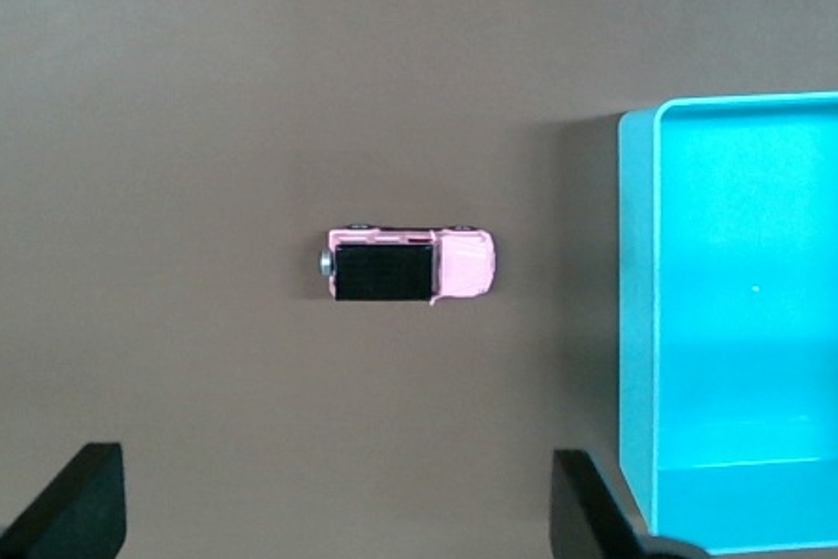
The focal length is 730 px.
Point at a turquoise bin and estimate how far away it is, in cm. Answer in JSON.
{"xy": [805, 399], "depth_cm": 60.2}
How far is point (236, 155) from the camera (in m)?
0.563
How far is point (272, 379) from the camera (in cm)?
58.7
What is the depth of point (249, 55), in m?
0.553
